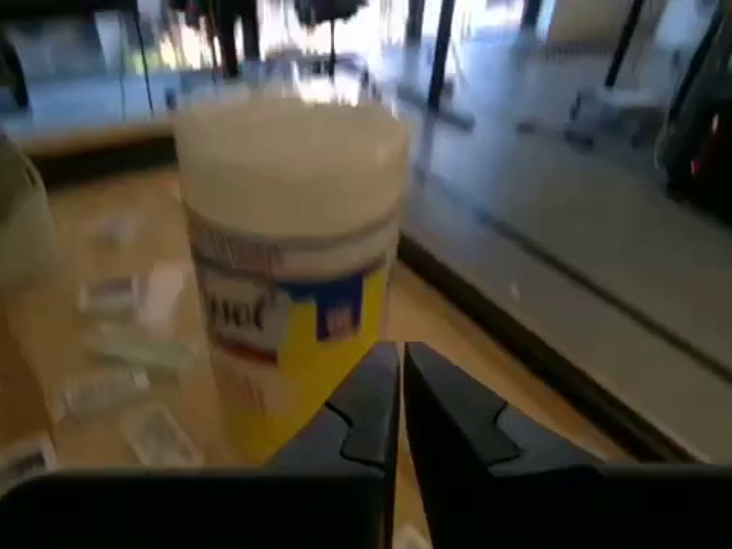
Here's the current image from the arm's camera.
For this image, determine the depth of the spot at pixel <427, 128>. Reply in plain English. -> Roughly 3.17 m from the viewpoint.
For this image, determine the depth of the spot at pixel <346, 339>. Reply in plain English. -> Roughly 0.25 m from the viewpoint.
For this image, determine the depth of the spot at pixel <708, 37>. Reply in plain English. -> Roughly 2.79 m from the viewpoint.
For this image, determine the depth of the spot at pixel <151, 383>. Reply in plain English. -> Roughly 0.36 m from the viewpoint.
